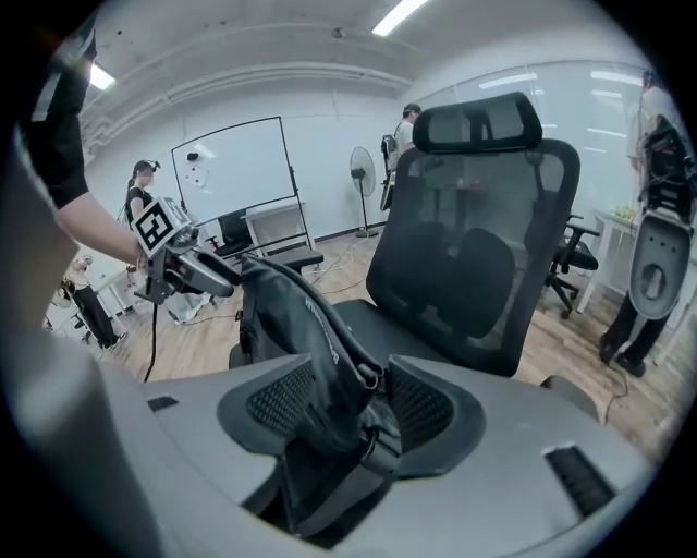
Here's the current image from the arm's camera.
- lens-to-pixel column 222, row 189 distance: 1.36 m
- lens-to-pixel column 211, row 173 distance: 1.25 m
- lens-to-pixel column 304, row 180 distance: 2.48 m
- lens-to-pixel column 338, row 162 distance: 2.57 m
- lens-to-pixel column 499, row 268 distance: 0.27 m
